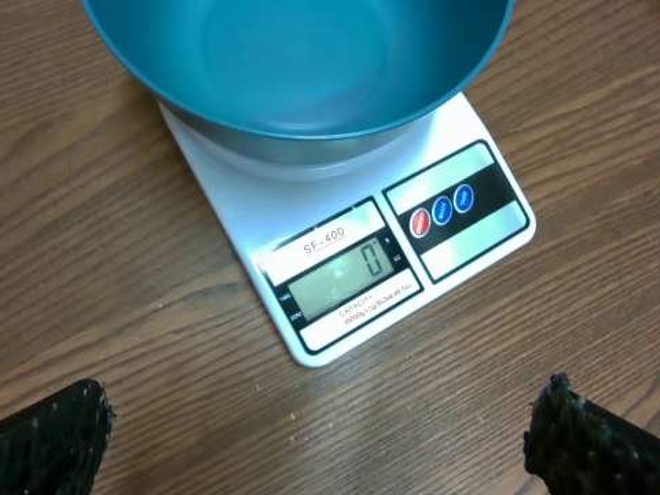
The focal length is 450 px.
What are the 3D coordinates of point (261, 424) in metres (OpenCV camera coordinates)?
(-0.034, 0.087, 0.220)

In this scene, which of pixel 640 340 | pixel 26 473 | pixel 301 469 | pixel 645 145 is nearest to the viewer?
pixel 26 473

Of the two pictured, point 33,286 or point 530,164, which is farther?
point 530,164

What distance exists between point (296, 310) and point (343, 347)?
0.096 ft

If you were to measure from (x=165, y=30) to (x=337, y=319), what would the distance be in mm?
158

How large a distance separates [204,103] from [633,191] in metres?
0.257

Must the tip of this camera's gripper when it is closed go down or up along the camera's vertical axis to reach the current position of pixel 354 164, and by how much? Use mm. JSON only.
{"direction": "up", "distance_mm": 77}

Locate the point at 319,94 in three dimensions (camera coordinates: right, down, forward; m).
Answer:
(-0.005, -0.077, 0.224)

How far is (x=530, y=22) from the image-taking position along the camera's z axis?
297mm

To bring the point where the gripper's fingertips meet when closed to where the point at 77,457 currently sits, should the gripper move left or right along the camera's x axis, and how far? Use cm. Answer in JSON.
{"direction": "left", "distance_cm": 4.6}

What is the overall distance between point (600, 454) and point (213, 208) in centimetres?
19.0

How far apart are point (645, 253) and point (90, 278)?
31.5 centimetres

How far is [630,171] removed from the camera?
0.279 meters

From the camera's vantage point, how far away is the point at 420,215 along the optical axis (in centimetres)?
23.5

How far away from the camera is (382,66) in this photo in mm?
230

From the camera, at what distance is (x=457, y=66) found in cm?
18.6

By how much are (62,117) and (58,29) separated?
2.25 inches

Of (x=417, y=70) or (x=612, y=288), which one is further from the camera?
(x=612, y=288)

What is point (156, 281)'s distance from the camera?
23.0cm

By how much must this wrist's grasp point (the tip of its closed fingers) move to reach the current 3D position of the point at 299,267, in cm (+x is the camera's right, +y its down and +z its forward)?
(-1.4, -2.4, 12.6)

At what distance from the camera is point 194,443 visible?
0.705 feet

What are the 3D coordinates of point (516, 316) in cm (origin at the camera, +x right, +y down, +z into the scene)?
(10.3, 3.9, 24.8)

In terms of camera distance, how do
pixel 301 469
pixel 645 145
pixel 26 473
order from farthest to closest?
1. pixel 645 145
2. pixel 301 469
3. pixel 26 473

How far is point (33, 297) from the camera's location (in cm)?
22.2

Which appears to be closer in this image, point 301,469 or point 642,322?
point 301,469

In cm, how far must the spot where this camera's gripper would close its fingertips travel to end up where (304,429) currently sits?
14.0

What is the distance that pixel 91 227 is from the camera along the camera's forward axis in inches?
9.17
